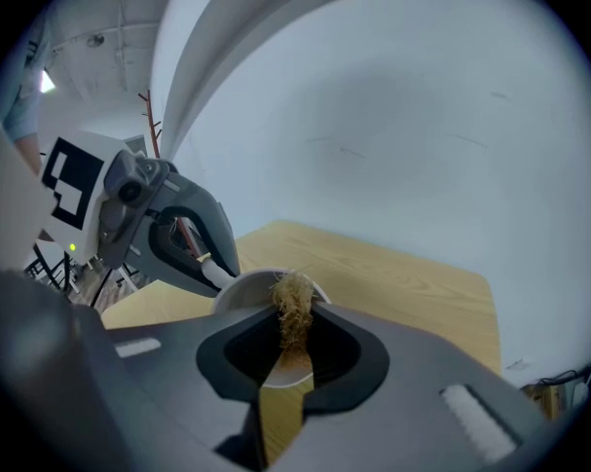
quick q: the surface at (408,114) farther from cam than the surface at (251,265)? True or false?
false
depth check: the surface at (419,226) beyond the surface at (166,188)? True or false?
true
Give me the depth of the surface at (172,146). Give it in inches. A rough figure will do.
51
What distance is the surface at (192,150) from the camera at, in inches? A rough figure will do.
34
